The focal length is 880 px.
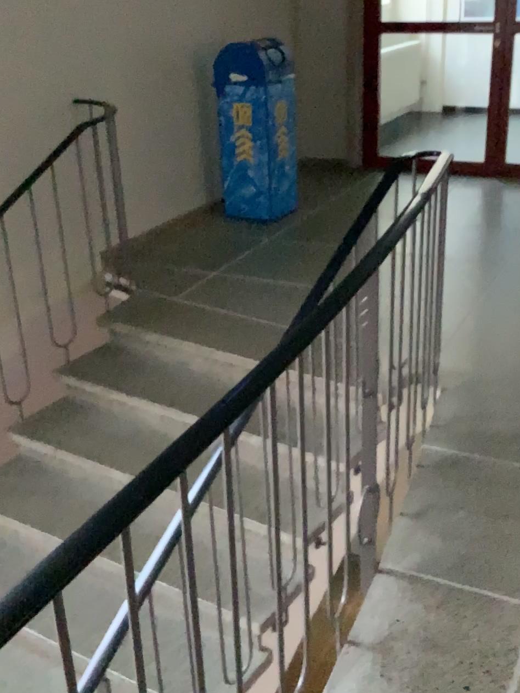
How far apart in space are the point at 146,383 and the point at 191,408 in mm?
283

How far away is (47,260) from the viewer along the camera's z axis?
452 centimetres

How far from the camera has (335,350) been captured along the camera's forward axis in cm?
271

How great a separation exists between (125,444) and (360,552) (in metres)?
1.83

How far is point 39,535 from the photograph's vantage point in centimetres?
377

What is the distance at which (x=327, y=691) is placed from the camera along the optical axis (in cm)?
205

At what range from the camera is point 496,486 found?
2.79 m

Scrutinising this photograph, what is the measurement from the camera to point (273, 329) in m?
4.07

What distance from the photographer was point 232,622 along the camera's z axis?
189cm

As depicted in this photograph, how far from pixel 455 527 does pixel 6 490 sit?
219 centimetres

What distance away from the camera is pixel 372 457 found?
2320 mm

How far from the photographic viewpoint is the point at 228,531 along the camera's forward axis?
2.17m

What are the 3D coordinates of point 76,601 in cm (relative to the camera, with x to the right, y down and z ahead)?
(-67, 93, 326)

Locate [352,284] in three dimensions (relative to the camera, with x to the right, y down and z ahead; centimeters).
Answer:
(23, -15, 214)

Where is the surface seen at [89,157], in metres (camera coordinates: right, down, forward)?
(-0.94, -1.04, 4.86)
